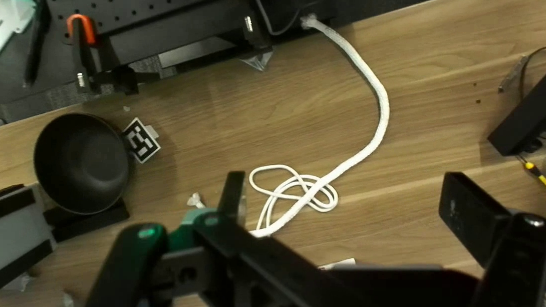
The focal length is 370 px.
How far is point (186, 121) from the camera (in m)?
0.645
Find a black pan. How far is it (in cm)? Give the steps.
Position in the image: (82, 164)
Edge pixels: (40, 133), (123, 193)
Size in pixels = √((123 − 40)² + (193 − 133)²) = 102 px
Real size ≈ 17.0 cm
Distance = focal length × real size / size in pixels = 370 × 17.0 / 102 = 61.7 cm
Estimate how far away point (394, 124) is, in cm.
61.0
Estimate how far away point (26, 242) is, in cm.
63.1
